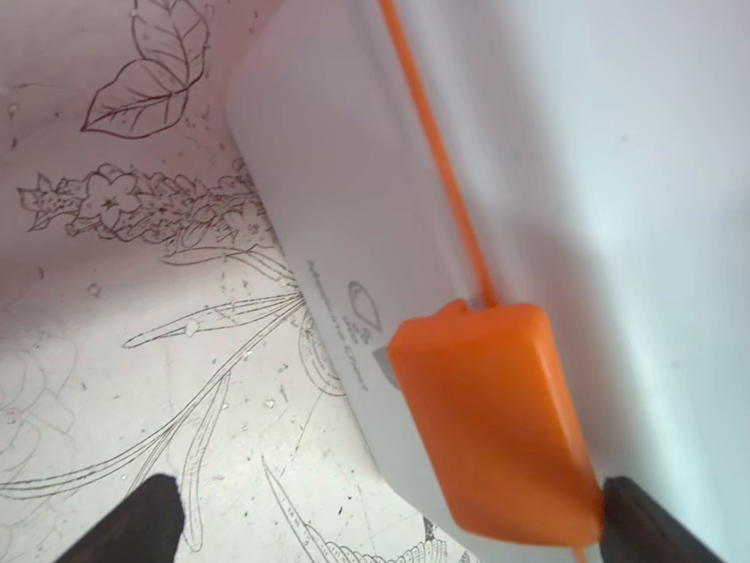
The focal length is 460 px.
[INFO] tool-frame move to the orange latch at (495, 416): 0.8 inches to the right; 0.7 inches up; 0.2 inches forward
